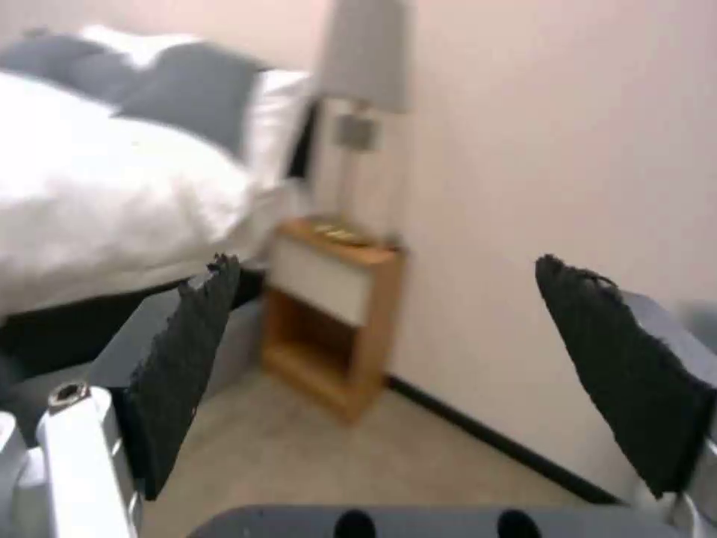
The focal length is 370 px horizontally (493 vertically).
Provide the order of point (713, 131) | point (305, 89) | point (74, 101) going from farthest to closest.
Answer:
point (305, 89) → point (74, 101) → point (713, 131)

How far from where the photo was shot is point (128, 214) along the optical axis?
822 millimetres

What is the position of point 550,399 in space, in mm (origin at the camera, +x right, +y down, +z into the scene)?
(637, 322, 1200)

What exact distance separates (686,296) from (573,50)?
2.026 ft

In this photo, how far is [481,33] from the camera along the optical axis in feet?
3.90

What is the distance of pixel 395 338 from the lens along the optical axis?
143.6 cm

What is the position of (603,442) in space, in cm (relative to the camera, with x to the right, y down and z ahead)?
(77.5, 41.0, 114.1)

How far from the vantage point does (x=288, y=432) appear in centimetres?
111.1

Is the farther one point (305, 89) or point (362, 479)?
point (305, 89)

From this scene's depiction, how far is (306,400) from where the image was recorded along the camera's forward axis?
4.139 feet

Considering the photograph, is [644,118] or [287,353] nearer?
[644,118]

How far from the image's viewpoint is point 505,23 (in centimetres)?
115.4

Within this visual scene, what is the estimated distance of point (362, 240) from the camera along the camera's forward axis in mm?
1231

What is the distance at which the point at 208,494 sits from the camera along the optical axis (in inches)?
34.35

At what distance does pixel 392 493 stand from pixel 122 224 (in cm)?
85.5

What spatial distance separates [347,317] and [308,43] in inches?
35.38

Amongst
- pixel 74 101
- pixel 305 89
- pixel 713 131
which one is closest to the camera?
pixel 713 131

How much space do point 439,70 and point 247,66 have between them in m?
0.71

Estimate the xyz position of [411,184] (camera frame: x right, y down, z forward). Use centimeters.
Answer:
(19.8, -23.9, 136.0)

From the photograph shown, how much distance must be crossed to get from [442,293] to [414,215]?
0.24m

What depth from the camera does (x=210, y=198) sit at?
38.07 inches

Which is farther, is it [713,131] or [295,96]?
[295,96]

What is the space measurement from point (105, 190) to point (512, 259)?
1158 millimetres
